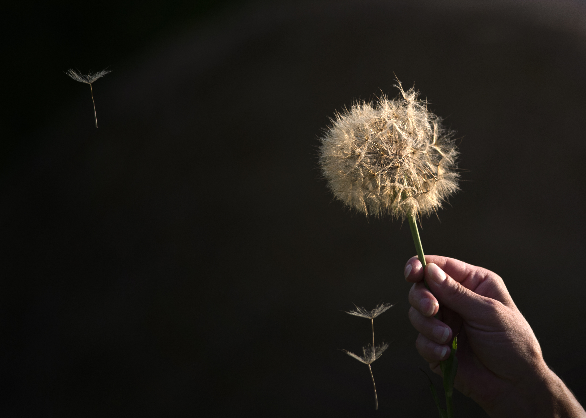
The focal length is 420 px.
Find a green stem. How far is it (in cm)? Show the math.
Position in the image: (424, 263)
Opposite edges: (410, 216), (452, 416)
Size in the image = √((452 - 410)² + (416 - 216)²) = 204 px
Actual size ≈ 15.5 cm
Distance = focal length · actual size / size in the image = 420 · 15.5 / 204 = 31.9 cm
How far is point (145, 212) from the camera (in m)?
0.474
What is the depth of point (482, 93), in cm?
48.5
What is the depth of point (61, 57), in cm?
44.9
